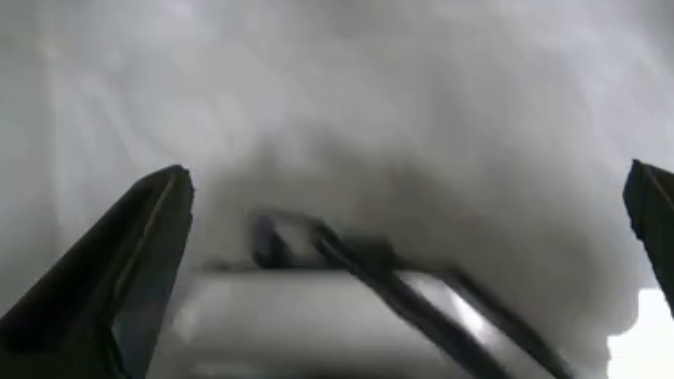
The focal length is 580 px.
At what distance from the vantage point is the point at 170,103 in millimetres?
799

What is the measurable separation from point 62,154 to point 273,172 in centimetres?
33.0

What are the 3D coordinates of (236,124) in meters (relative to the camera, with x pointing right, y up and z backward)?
(-0.131, 0.085, -0.770)

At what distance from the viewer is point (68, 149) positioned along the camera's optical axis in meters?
0.85

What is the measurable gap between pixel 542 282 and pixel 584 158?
0.503 ft

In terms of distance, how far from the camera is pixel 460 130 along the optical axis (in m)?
0.69

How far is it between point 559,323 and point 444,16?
38.8 centimetres

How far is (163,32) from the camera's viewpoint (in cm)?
79.5

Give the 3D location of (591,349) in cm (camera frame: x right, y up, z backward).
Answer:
(29.9, -18.8, -66.0)

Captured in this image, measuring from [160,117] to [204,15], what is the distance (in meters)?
0.15

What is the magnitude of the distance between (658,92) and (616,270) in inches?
8.04

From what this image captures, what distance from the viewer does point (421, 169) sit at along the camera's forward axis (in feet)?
2.31

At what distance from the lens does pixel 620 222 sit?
0.64 meters

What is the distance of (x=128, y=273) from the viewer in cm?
8.0

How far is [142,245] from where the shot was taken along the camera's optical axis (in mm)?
84

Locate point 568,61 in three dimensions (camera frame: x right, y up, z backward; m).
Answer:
(0.264, 0.146, -0.643)

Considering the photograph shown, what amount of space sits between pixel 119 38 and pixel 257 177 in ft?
0.92

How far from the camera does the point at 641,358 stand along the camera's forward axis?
644mm
